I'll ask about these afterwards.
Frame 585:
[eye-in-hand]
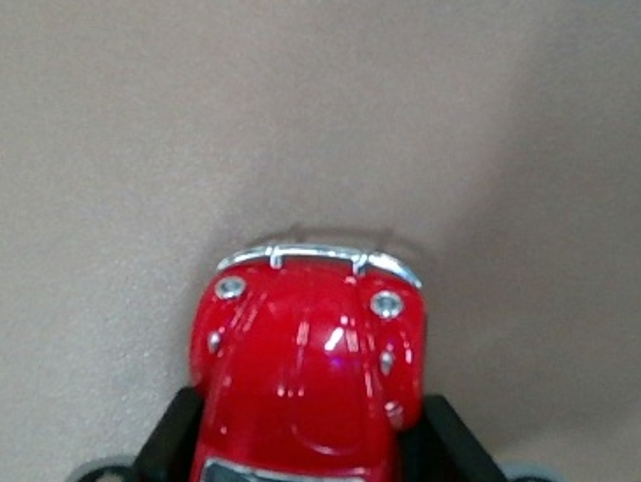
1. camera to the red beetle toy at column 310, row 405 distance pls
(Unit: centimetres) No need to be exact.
12 centimetres
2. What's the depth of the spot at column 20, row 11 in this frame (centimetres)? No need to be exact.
16 centimetres
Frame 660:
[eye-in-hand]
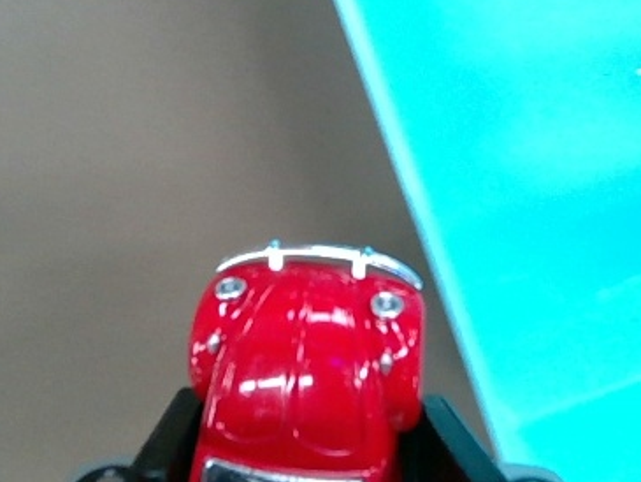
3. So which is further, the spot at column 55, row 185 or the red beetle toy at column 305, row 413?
The spot at column 55, row 185
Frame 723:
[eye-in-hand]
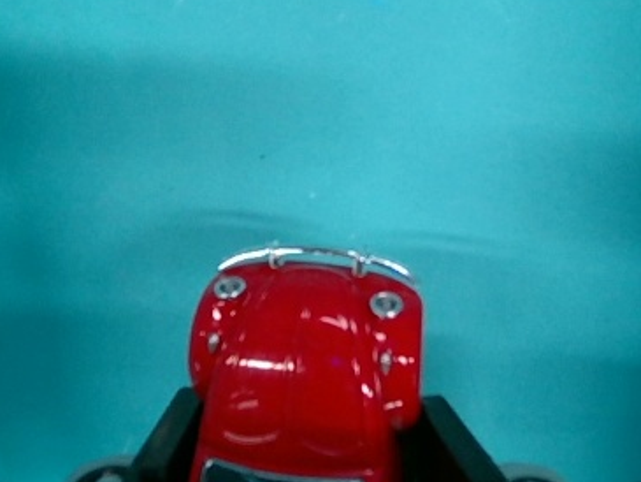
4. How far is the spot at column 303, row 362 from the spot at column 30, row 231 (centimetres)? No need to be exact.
11 centimetres
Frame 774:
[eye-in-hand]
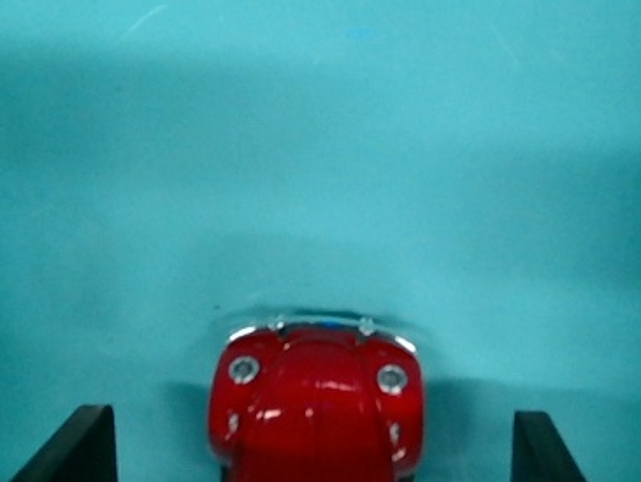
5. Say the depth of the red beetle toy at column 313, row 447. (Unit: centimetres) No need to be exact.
14 centimetres
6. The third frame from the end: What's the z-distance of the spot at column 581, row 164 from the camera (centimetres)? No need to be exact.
30 centimetres
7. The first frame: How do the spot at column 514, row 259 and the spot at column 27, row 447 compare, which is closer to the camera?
The spot at column 514, row 259
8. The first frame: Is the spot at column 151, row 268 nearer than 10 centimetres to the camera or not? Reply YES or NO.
NO
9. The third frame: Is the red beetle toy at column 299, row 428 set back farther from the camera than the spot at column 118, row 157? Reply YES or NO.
NO
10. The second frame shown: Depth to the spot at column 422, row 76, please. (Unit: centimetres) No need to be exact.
28 centimetres
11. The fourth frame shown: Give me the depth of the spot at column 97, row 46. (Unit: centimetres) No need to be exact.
14 centimetres
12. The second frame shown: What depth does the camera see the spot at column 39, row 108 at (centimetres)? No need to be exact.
29 centimetres
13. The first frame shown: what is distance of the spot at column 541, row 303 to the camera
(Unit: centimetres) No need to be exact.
15 centimetres
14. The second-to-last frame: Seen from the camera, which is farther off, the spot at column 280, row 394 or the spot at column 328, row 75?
The spot at column 328, row 75
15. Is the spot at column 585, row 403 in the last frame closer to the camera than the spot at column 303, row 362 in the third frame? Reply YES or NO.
NO
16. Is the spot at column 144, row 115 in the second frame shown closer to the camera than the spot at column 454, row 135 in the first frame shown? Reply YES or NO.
NO
